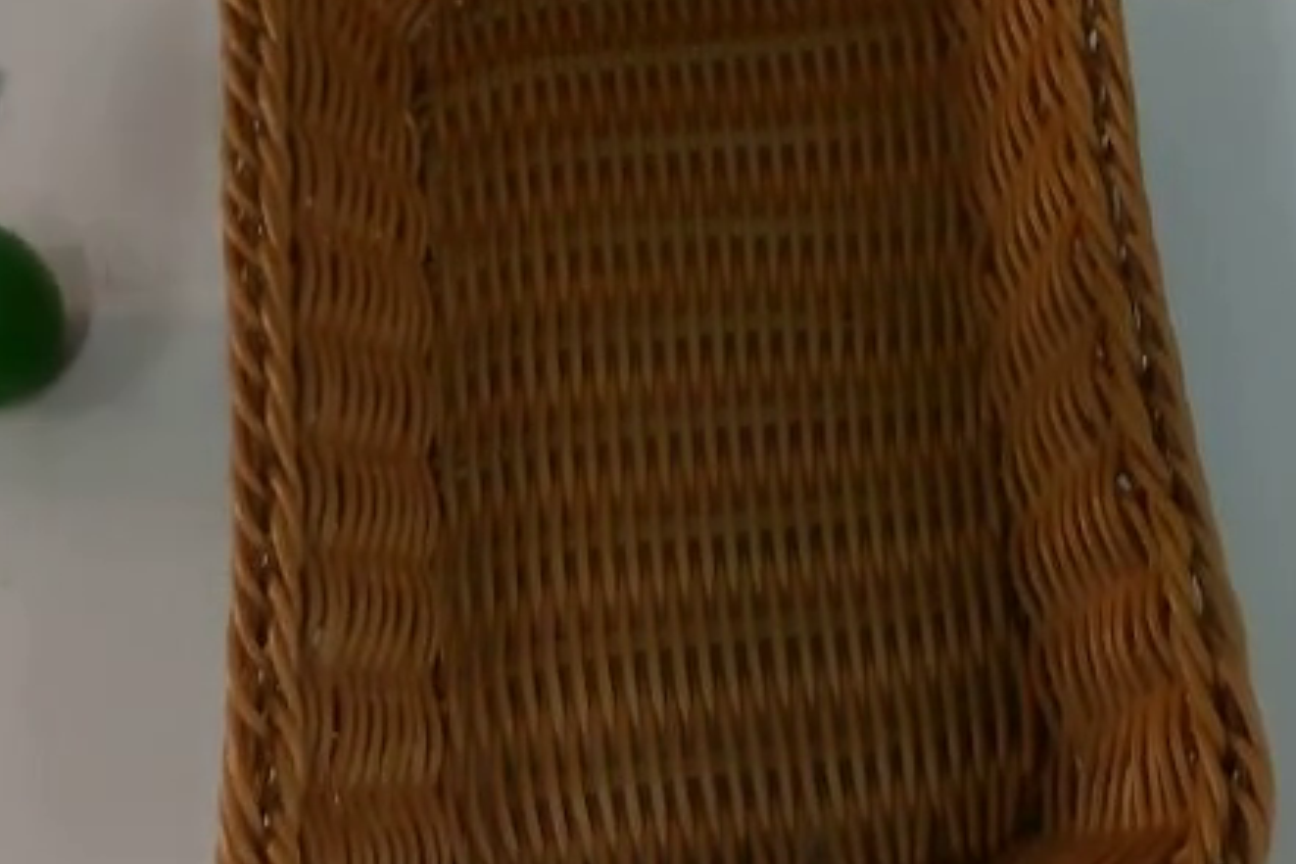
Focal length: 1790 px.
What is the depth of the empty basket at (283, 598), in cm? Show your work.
True size: about 18.7 cm
Edges: (235, 470), (1196, 467)
Size in the image = sqrt((1196 - 235)^2 + (470 - 467)^2) = 961 px
Depth = focal length * true size / size in the image = 1790 * 18.7 / 961 = 34.8 cm
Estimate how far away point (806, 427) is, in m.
0.419
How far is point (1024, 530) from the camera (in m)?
0.399
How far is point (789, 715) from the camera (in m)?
0.400
